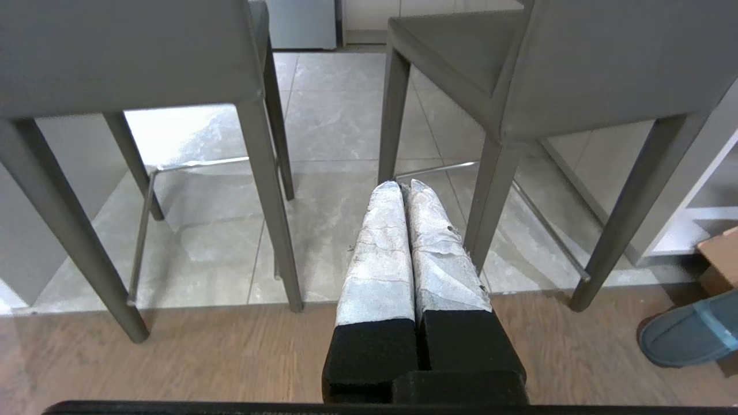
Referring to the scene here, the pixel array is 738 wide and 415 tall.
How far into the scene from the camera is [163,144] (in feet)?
4.544

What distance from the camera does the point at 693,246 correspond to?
2.908 feet

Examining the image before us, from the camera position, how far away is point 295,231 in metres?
1.071

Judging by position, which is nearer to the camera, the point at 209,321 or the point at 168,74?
the point at 168,74

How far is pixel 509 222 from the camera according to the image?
43.80 inches

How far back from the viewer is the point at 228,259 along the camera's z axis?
3.237 feet

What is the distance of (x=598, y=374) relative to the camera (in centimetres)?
77.9

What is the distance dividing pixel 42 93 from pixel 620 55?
703 millimetres

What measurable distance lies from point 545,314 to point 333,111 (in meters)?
1.148

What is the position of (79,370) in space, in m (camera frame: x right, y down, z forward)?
(-0.597, 0.327, 0.759)

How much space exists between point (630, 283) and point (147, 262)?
1254 mm

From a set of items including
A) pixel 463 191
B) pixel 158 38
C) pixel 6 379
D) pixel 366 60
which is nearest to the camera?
pixel 158 38

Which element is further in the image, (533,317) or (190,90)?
(533,317)

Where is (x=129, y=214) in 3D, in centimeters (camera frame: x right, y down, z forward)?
(-71.3, 0.8, 110.2)

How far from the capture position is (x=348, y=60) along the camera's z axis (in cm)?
204.8

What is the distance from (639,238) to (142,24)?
41.79 inches

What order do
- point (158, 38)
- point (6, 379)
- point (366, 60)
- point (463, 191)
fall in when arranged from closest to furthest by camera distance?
point (158, 38) → point (6, 379) → point (463, 191) → point (366, 60)

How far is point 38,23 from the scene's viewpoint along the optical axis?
41.9 centimetres

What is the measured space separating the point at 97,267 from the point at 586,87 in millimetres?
813

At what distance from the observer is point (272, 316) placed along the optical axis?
0.866 meters

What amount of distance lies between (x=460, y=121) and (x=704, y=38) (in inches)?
44.69

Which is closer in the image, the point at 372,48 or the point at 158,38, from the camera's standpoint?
the point at 158,38

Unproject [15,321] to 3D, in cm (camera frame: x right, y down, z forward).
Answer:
(-80.1, 24.9, 83.7)
